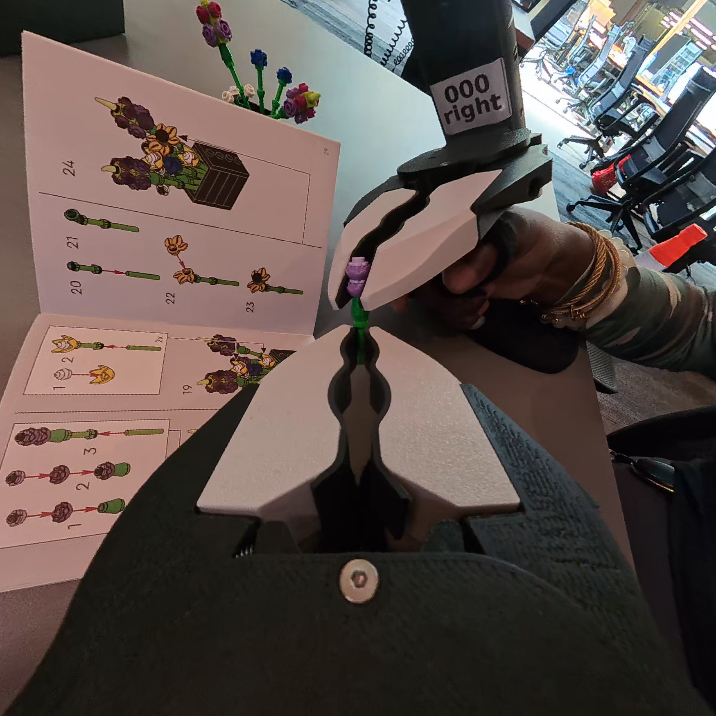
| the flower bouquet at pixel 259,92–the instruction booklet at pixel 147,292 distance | 18 cm |
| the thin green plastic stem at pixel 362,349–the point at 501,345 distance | 16 cm |
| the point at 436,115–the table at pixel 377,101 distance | 12 cm |
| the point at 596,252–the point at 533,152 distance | 10 cm |
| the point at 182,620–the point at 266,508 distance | 2 cm |
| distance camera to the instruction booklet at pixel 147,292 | 15 cm |
